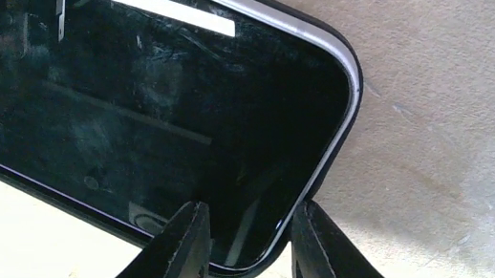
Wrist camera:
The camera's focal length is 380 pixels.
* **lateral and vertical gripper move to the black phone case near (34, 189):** 61 mm left, 1 mm up.
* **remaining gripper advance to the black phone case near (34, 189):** 10 mm.
